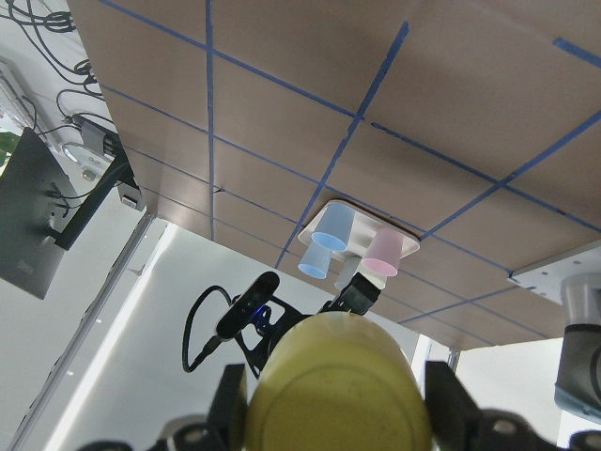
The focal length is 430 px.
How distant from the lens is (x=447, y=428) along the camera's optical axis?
0.120 m

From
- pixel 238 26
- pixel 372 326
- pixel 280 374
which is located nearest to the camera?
pixel 280 374

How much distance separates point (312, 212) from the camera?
3.301 feet

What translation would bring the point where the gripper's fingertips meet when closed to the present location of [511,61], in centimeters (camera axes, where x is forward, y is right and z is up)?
(30.9, 21.2, 23.5)

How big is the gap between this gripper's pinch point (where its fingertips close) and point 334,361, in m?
0.034

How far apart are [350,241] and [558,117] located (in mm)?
606

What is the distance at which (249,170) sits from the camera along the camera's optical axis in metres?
0.931

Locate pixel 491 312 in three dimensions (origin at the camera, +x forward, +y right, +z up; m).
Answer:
(1.134, 0.485, -0.235)

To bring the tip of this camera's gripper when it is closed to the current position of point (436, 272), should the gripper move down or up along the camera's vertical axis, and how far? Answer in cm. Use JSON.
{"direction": "down", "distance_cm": 6.1}

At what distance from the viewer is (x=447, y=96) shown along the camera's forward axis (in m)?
0.545

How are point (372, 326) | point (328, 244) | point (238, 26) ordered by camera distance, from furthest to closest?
point (328, 244), point (238, 26), point (372, 326)

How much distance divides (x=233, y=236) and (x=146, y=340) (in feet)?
3.624

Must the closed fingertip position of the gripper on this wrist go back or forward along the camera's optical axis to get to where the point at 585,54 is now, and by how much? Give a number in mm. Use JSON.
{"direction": "forward", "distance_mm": 272}

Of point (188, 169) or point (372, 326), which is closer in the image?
point (372, 326)

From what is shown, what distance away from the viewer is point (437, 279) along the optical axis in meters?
1.077

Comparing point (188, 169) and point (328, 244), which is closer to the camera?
point (328, 244)

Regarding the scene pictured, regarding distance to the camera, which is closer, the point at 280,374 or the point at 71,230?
the point at 280,374

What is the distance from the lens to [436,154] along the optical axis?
0.656 meters

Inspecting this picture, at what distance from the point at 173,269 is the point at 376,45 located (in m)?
1.969

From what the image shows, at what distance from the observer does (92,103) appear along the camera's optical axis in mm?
1094

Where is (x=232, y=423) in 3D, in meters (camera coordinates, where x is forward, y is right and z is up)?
(0.114, -0.019, -0.053)

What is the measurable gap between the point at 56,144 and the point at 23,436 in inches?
34.63

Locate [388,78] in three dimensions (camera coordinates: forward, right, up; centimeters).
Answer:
(55.6, 10.5, 18.5)

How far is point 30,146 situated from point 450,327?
4.163ft

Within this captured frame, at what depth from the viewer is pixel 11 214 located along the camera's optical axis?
100.2 cm

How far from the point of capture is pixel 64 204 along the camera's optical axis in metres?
1.235

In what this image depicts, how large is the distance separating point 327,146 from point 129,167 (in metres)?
0.722
